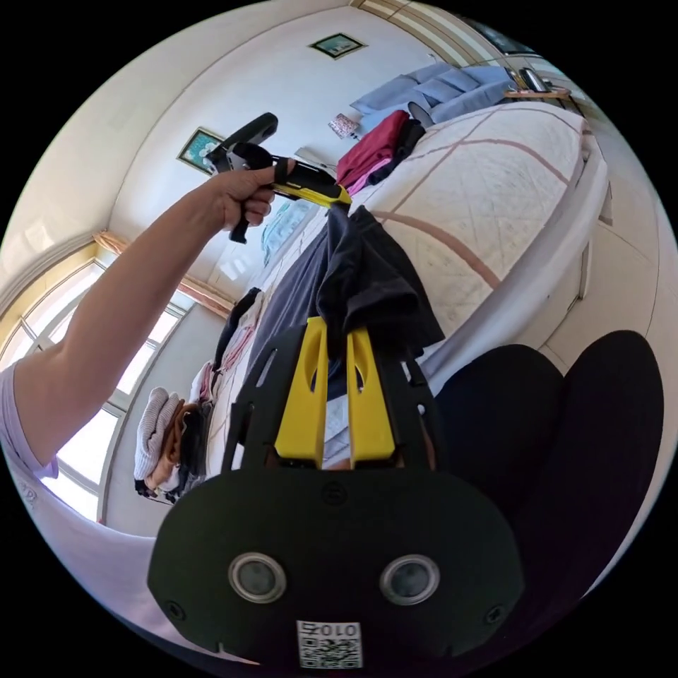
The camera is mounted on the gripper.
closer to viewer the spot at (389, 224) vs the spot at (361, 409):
the spot at (361, 409)
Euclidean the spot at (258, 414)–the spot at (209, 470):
68.4 centimeters
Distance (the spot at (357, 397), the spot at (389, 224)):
27.8 centimeters
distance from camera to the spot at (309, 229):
88.4 centimeters
